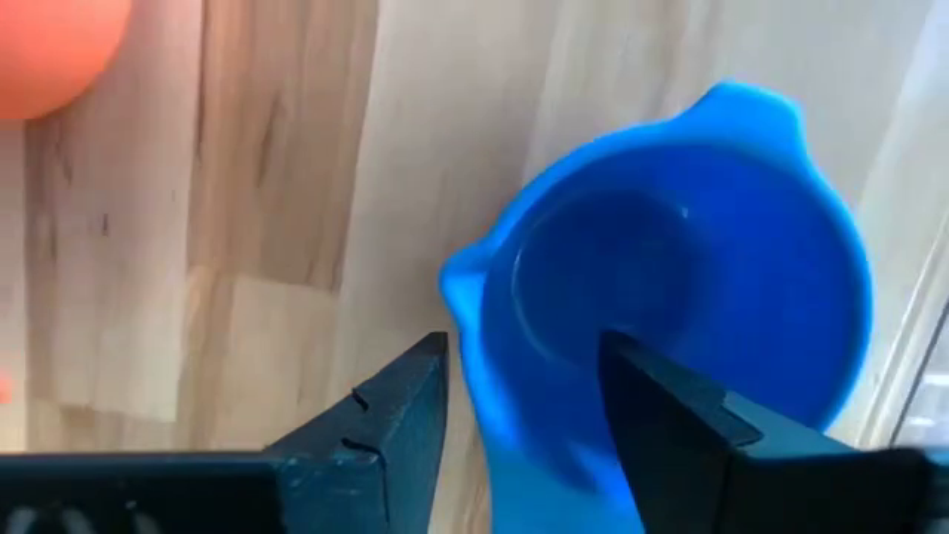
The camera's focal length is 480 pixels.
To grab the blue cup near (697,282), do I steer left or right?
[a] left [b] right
[b]
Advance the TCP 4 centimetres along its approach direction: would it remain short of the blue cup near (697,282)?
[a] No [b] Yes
[a]
